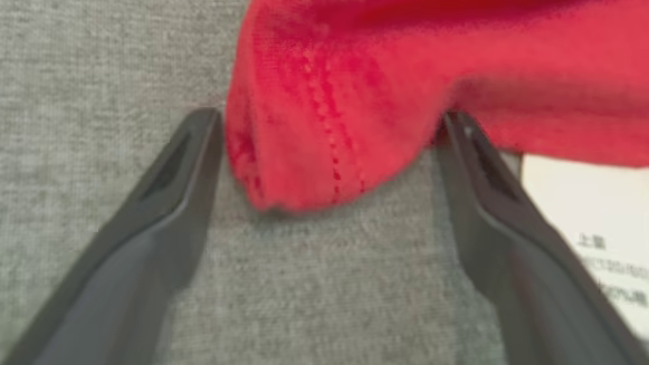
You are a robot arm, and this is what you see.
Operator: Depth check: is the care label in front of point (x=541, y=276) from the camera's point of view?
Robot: no
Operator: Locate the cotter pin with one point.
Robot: not in frame
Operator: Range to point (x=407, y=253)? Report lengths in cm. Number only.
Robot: 9.6
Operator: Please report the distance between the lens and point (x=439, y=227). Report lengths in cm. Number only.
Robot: 9.9
